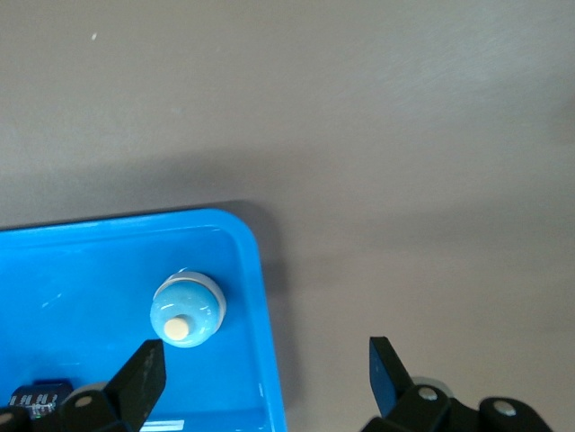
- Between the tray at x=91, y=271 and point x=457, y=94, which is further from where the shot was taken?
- The tray at x=91, y=271
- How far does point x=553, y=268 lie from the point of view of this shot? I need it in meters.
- 0.292 m
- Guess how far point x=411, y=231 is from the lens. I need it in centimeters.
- 29.3 cm
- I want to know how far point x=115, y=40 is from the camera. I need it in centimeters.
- 27.0 cm
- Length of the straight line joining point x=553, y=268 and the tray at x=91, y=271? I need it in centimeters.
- 40.9 cm
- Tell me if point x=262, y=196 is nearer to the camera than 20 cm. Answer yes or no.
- No
